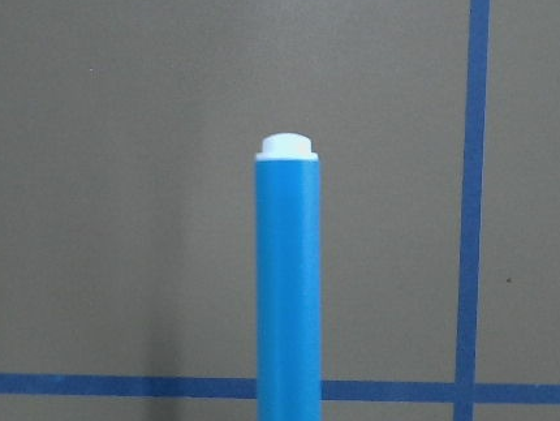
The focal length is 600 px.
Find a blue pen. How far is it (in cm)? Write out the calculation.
Location: (285, 162)
Opposite edges: (259, 304), (320, 304)
Size in the image = 320 - 259 = 61 px
Real size ≈ 1.4 cm
Depth = focal length · real size / size in the image = 600 · 1.4 / 61 = 13.8 cm
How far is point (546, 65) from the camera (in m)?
0.31
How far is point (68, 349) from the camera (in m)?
0.29
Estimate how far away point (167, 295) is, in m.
0.29
